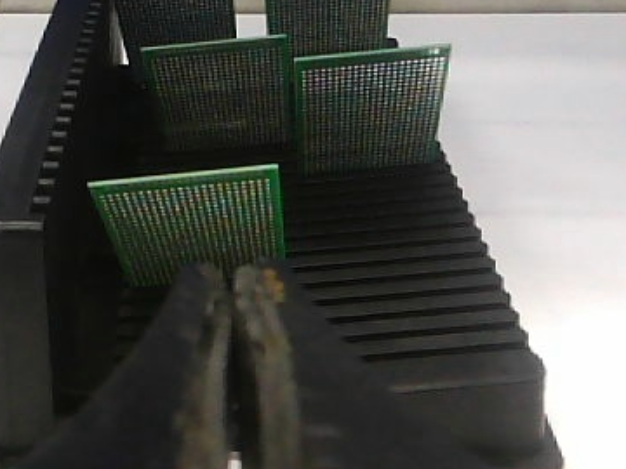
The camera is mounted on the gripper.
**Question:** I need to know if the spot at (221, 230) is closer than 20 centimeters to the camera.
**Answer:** No.

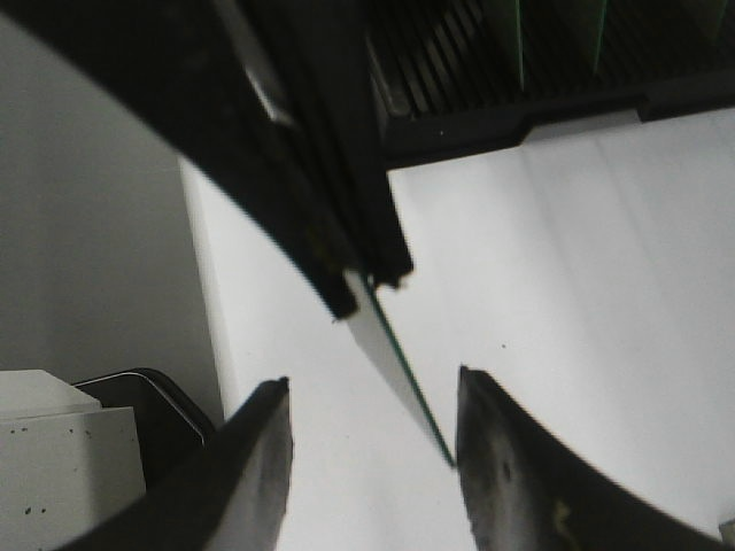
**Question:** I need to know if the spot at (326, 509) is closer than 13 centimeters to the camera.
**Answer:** No.

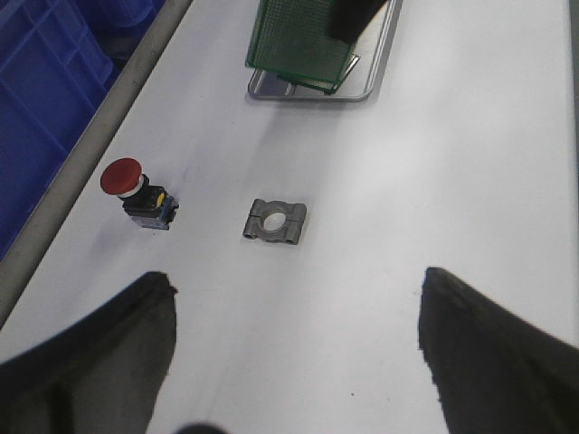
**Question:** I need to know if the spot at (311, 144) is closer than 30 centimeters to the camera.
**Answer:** No.

